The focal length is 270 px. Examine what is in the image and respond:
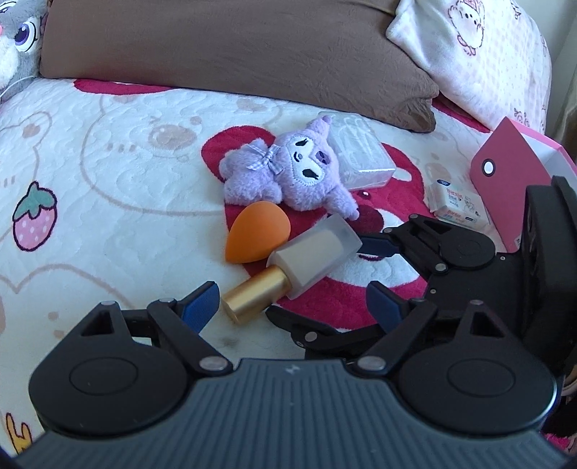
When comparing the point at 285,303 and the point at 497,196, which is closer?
the point at 285,303

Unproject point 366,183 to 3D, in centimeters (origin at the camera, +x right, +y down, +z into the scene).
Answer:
(7.3, -3.8, 25.3)

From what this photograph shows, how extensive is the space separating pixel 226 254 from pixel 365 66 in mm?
273

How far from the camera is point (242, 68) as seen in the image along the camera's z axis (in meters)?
0.27

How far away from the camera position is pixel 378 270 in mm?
217

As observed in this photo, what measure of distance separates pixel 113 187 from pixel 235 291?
147 mm

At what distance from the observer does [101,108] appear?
0.795 ft

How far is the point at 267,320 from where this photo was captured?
175 mm

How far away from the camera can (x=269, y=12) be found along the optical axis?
24.3cm

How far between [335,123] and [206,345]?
250 mm

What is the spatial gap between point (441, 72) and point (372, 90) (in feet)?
0.41

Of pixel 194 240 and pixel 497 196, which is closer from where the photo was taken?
pixel 194 240

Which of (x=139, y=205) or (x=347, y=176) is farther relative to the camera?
(x=347, y=176)

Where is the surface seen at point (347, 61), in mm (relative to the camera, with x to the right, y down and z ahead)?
(68, -194, 279)

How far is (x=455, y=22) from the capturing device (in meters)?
0.25

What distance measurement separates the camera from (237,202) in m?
0.21

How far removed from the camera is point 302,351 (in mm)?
168

